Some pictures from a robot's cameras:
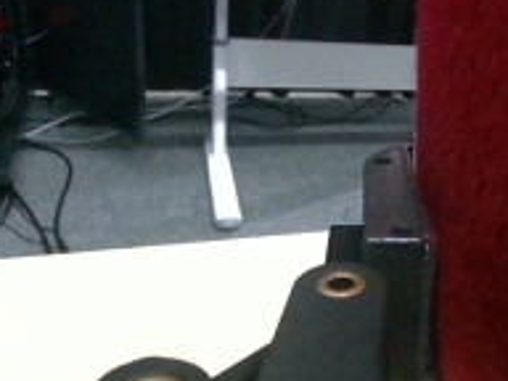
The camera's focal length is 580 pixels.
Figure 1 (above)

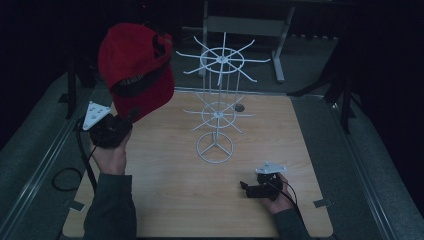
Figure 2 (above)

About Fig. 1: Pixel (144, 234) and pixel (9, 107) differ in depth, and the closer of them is pixel (144, 234).
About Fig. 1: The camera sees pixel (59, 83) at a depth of 6.1ft.
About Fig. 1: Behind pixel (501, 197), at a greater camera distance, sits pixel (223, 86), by 5.2ft.
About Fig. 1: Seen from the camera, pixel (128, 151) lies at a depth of 5.9ft.
